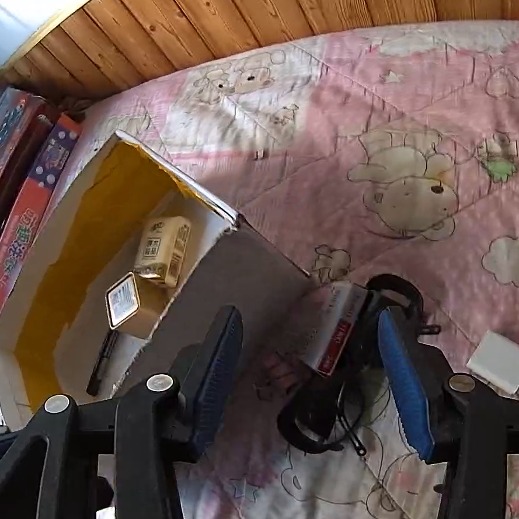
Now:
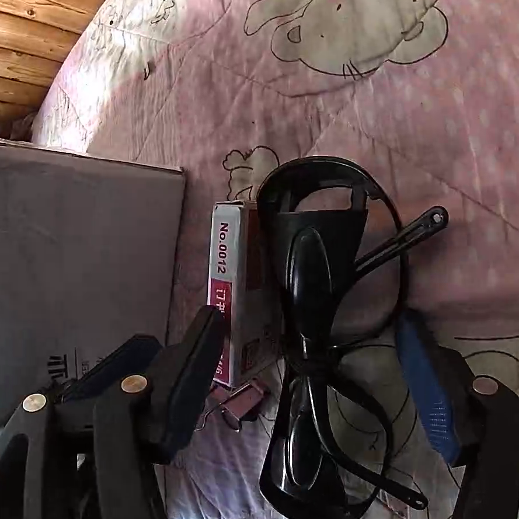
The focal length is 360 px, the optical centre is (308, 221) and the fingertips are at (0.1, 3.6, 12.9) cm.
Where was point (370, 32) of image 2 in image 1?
[417, 217]
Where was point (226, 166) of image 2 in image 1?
[317, 251]
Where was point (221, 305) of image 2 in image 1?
[336, 336]
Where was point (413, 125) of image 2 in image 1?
[422, 268]
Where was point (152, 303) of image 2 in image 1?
[254, 305]
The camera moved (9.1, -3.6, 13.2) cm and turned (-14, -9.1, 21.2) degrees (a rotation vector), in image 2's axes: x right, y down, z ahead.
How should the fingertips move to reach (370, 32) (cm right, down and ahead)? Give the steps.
Match in image 1: (417, 217)
Lens distortion: large, but it mostly cancels out here
Corrected for the turn = (417, 217) rotated by (14, 9.1, -21.2) degrees = (462, 70)
Shift in x = 462 - 370 = 92 px
Pixels from centre = 462 - 308 = 154 px
Depth = (focal length · move right - pixels from centre · move ahead) / shift = (360 · 9.1 - 154 · 13.2) / 92 = (3276 - 2032.8) / 92 = 1243.2 / 92 = 13.5 cm
Right of the camera ≈ 2.6 cm
Down from the camera ≈ -7.9 cm
Offset = (right, down, depth) - fingertips = (2.6, -7.9, 13.5) - (0.1, 3.6, 12.9) = (2.5, -11.5, 0.6) cm
Would closing now pinch that exact spot? no
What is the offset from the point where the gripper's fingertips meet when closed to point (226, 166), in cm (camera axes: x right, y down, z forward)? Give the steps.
Match in image 1: (317, 251)
Lens distortion: small
Corrected for the turn = (317, 251) rotated by (14, 9.1, -21.2) degrees = (368, 148)
Shift in x = 368 - 226 = 142 px
Pixels from centre = 368 - 308 = 60 px
Depth = (focal length · move right - pixels from centre · move ahead) / shift = (360 · 9.1 - 60 · 13.2) / 142 = (3276 - 792) / 142 = 2484 / 142 = 17.5 cm
Right of the camera ≈ -4.1 cm
Down from the camera ≈ -2.8 cm
Offset = (right, down, depth) - fingertips = (-4.1, -2.8, 17.5) - (0.1, 3.6, 12.9) = (-4.2, -6.4, 4.6) cm
Would closing now pinch that exact spot? no
